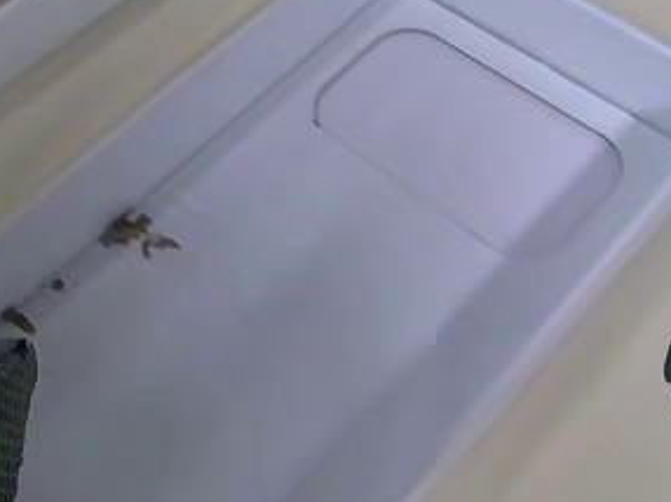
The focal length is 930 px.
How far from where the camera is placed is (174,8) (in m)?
0.271

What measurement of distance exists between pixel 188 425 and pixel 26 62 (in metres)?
0.123

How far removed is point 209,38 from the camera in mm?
264

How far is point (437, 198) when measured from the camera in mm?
228

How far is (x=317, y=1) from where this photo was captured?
257 mm

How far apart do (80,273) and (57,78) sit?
6.8 centimetres

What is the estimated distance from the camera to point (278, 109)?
0.247 metres

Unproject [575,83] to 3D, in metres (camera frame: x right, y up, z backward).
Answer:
(0.061, 0.043, -0.243)

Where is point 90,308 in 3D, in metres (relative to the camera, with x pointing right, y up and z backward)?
(-0.057, -0.013, -0.212)

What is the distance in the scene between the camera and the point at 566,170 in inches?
9.04

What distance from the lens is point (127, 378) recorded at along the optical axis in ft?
0.664

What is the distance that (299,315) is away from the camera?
0.693 feet

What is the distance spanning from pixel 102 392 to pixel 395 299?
0.227 feet

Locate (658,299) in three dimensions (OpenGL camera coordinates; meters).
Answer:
(0.072, -0.011, -0.213)

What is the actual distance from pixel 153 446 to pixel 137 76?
0.112 meters

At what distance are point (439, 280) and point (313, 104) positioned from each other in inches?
2.49

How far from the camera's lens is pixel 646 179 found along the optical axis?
22.8 centimetres

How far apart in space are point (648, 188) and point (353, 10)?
9.6 cm
